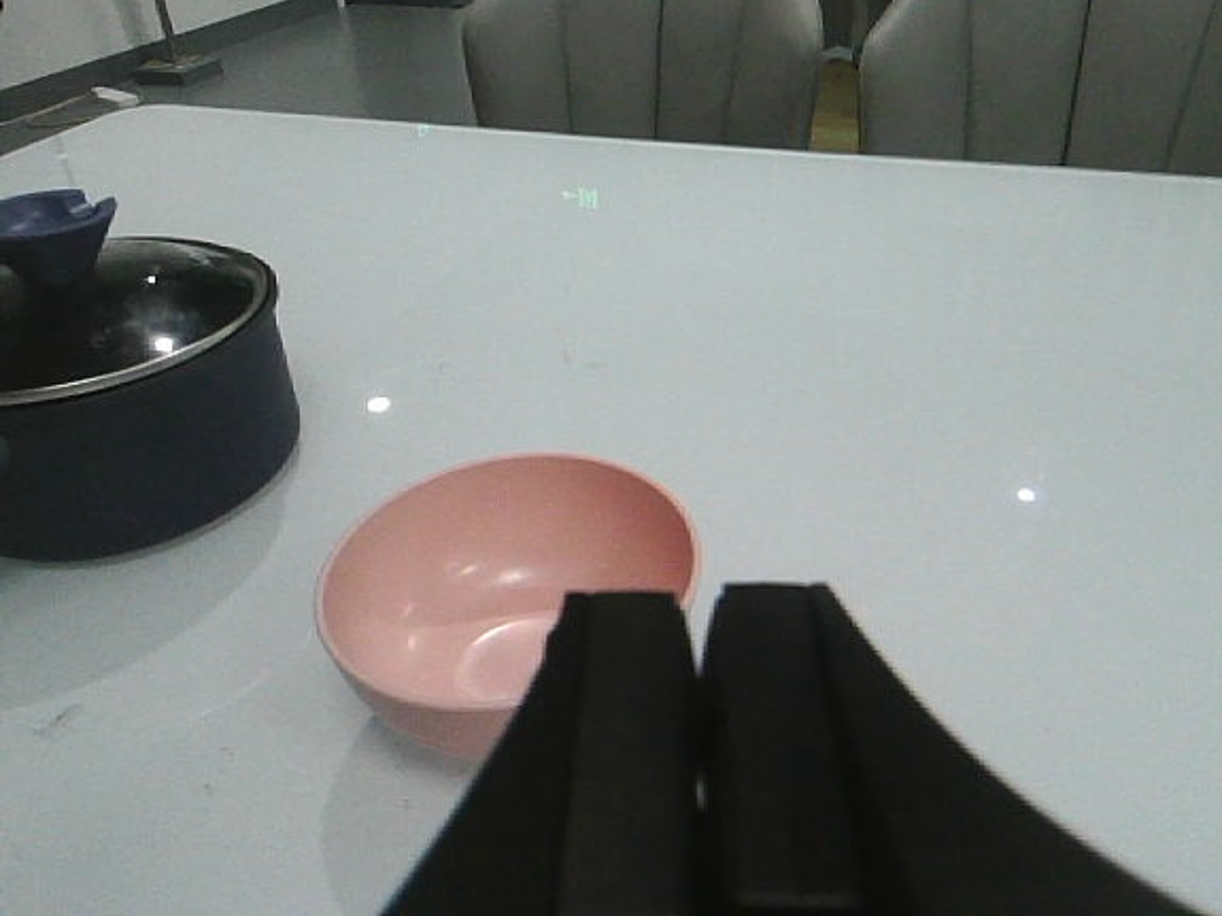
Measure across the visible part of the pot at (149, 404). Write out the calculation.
Physical span ~ 15.2 cm
Opposite edges: (149, 239), (149, 545)
Span in pixels = 545 - 239 = 306 px
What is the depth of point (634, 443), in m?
0.534
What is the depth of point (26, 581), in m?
0.466
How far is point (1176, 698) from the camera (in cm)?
37.9
